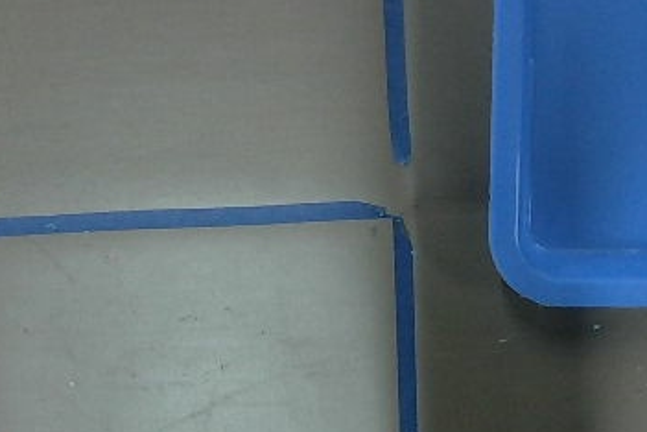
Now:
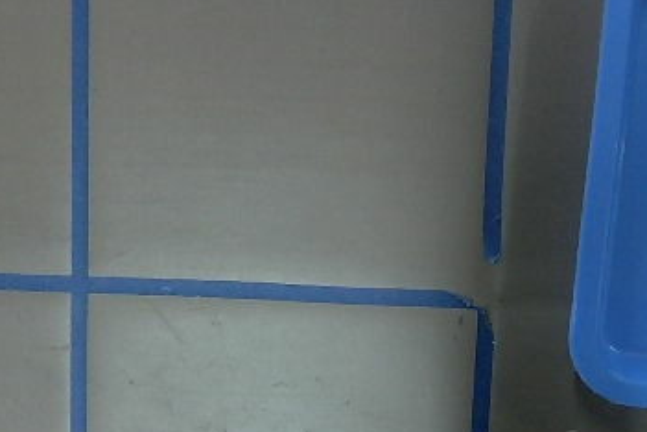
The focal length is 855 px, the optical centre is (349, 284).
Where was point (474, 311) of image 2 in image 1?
[389, 219]
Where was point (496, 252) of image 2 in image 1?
[406, 153]
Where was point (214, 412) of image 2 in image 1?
[119, 355]
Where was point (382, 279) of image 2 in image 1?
[285, 194]
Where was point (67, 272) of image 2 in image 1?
out of view
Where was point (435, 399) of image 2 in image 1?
[356, 319]
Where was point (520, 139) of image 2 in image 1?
[421, 24]
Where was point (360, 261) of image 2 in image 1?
[259, 176]
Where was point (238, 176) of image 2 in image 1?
[114, 93]
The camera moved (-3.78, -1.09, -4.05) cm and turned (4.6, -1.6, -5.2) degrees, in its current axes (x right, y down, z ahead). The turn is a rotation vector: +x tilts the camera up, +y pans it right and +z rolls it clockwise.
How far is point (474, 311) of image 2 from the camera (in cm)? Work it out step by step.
Match in image 1: (389, 219)
Lens distortion: small
Without the rotation = (389, 219) rotated by (-4.6, 1.6, 5.2) degrees = (415, 293)
Parallax in x = 415 − 474 = -59 px
Pixels from centre = 415 − 349 = 66 px
Depth = (focal length × move right − pixels from centre × move ahead) / parallax = (855 × (-3.78) − 66 × (-4.05)) / (-59) = (-3231.9 − (-267.3)) / (-59) = -2964.6 / (-59) = 50.2 cm
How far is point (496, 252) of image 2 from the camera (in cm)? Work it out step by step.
Match in image 1: (406, 153)
Lens distortion: small
Without the rotation = (406, 153) rotated by (-4.6, 1.6, 5.2) degrees = (438, 229)
Parallax in x = 438 − 496 = -58 px
Pixels from centre = 438 − 349 = 89 px
Depth = (focal length × move right − pixels from centre × move ahead) / parallax = (855 × (-3.78) − 89 × (-4.05)) / (-58) = (-3231.9 − (-360.45)) / (-58) = -2871.45 / (-58) = 49.5 cm
